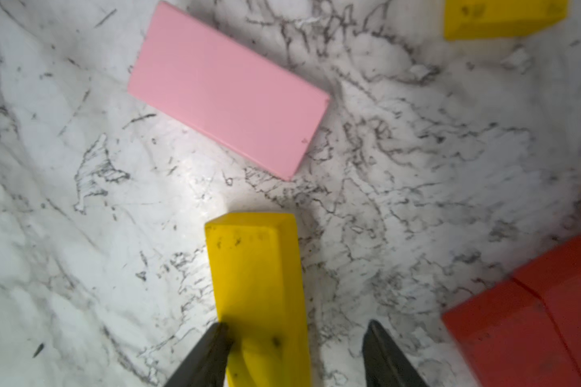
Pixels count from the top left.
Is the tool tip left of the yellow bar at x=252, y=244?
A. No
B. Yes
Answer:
A.
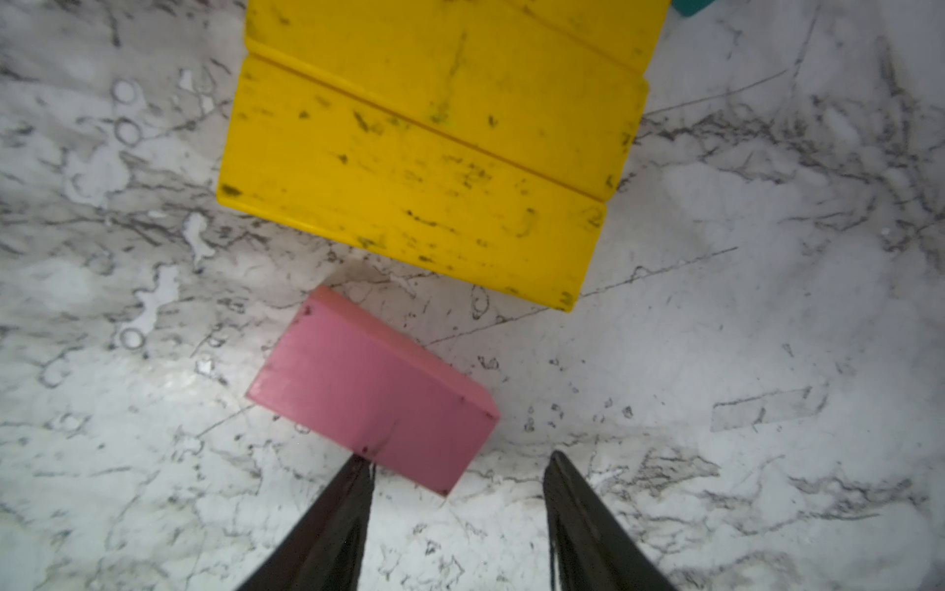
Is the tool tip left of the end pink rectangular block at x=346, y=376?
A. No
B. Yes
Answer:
A.
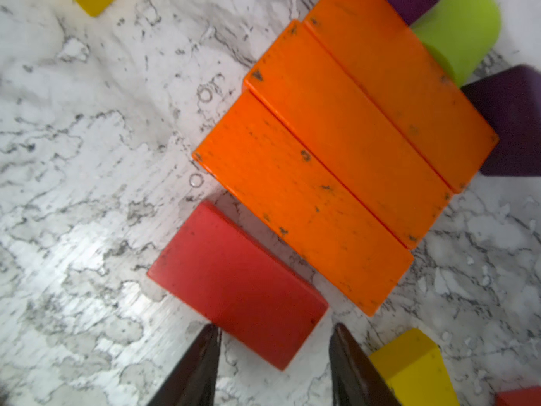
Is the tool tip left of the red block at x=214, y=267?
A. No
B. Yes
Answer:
A.
